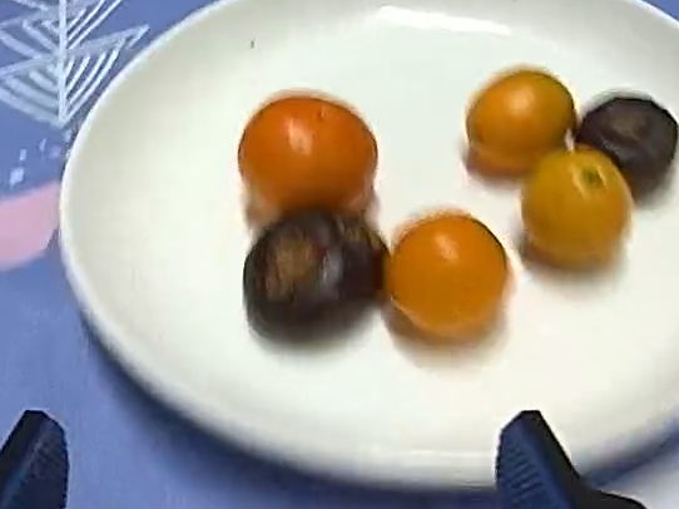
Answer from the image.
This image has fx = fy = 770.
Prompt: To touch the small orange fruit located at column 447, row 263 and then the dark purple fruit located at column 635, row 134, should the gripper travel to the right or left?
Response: right

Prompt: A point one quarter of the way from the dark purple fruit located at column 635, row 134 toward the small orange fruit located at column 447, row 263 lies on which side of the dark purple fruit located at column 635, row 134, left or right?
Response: left

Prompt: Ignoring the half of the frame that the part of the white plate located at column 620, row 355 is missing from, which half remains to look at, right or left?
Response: right

